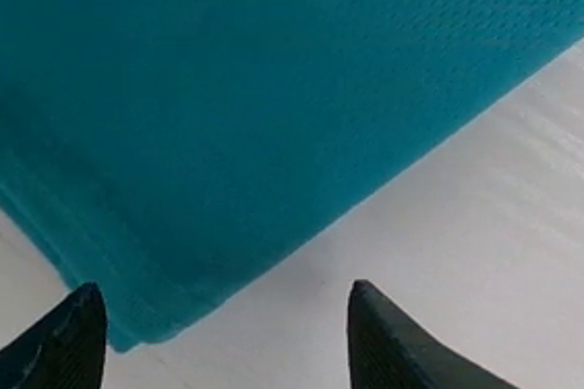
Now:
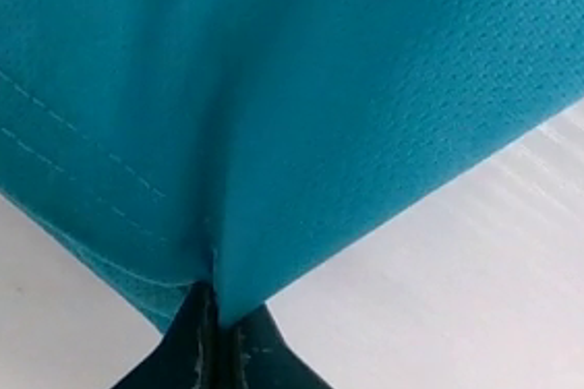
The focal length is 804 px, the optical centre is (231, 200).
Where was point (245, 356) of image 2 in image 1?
on the gripper
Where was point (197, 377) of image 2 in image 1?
on the gripper
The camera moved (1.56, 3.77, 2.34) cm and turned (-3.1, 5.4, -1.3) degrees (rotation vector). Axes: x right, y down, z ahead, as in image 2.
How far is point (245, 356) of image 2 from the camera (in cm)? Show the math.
Same point in image 1: it moves with the camera, so can't triangulate
Estimated depth ≈ 10.6 cm
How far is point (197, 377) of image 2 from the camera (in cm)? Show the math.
Same point in image 1: it moves with the camera, so can't triangulate
Estimated depth ≈ 9.8 cm
